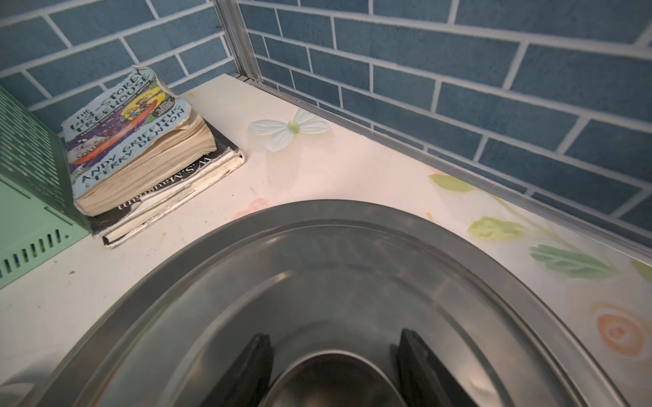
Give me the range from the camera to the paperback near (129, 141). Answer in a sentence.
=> Along the camera's viewing axis, the paperback near (129, 141) is 23.2 centimeters out.
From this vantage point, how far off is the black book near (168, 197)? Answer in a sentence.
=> The photo places the black book near (168, 197) at a depth of 23.0 centimeters.
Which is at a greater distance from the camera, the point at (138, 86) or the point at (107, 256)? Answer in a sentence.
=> Comparing how far the point at (138, 86) and the point at (107, 256) are from the camera, the farther is the point at (138, 86).
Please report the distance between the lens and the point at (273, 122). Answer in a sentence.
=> From where the picture was taken, the point at (273, 122) is about 31.4 centimeters away.
